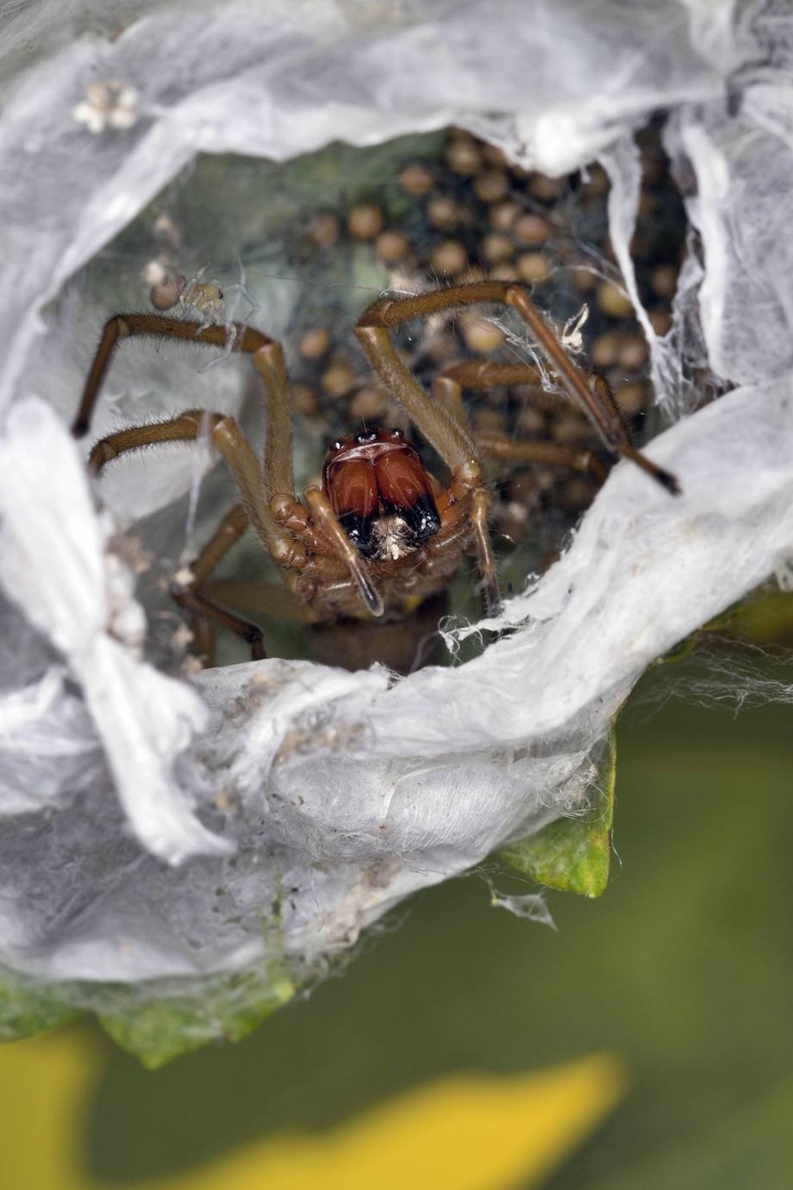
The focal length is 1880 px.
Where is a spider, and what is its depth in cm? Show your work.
Position in the image: (363, 471)
Edge pixels: (97, 471), (624, 433)
Apparent size = sqrt((624 - 97)^2 + (471 - 433)^2) = 528 px
Physical size ≈ 2.5 cm
Depth = focal length * physical size / apparent size = 1880 * 2.5 / 528 = 8.9 cm
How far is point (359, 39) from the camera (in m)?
0.077
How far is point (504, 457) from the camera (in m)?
0.094
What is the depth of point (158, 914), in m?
0.083
